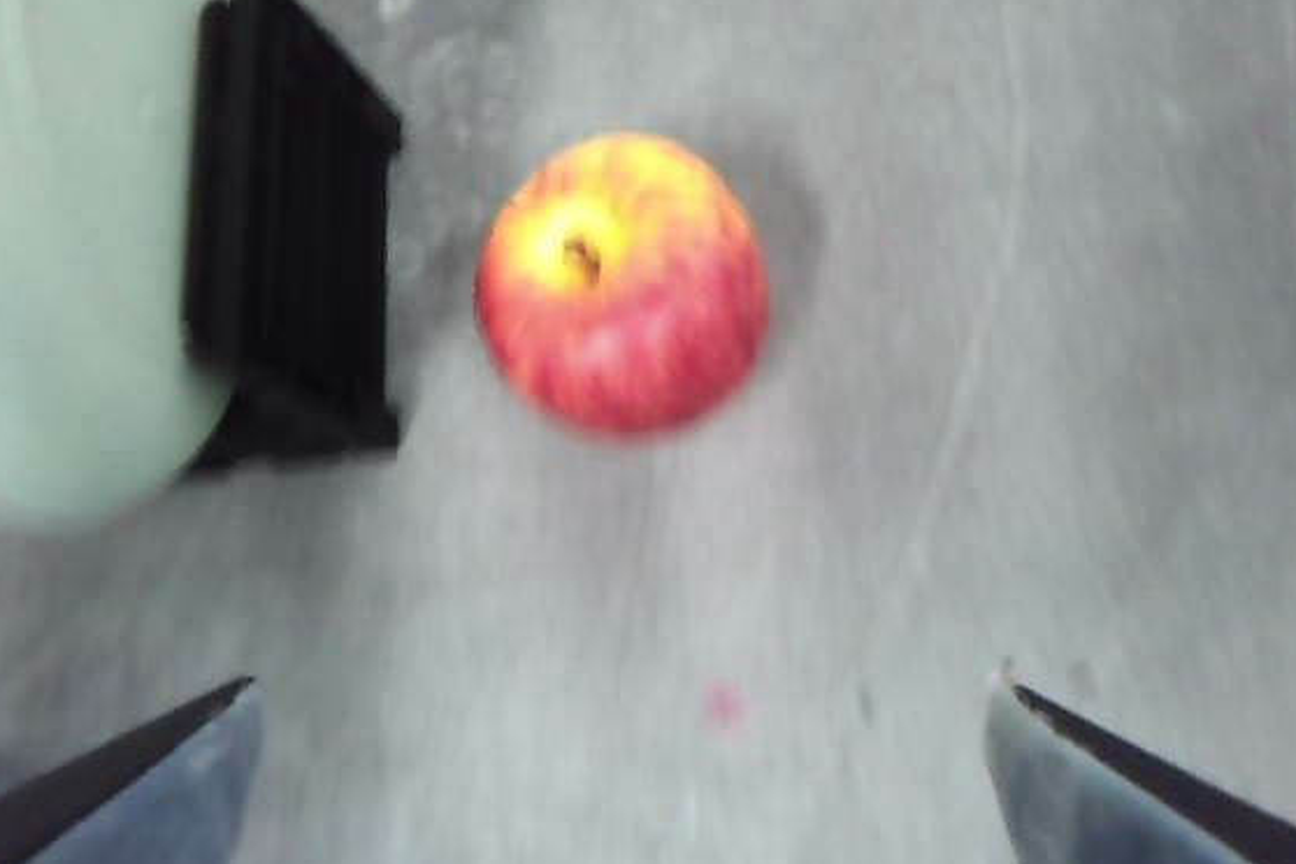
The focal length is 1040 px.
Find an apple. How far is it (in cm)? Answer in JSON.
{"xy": [623, 282], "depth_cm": 25.0}
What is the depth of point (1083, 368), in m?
0.277
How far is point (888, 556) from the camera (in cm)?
28.0
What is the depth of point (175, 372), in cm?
26.2
